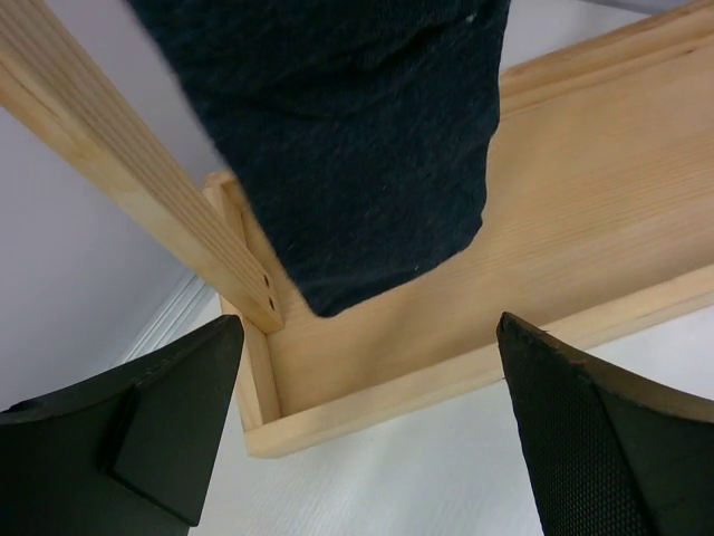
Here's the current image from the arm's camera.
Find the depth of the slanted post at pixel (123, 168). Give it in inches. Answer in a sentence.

In this image, the depth of the slanted post at pixel (123, 168) is roughly 6.8 inches.

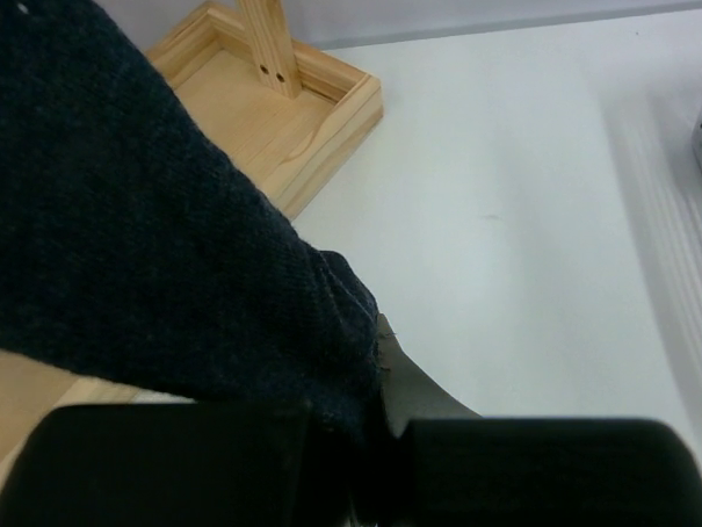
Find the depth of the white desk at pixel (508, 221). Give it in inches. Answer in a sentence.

In this image, the depth of the white desk at pixel (508, 221) is roughly 15.8 inches.

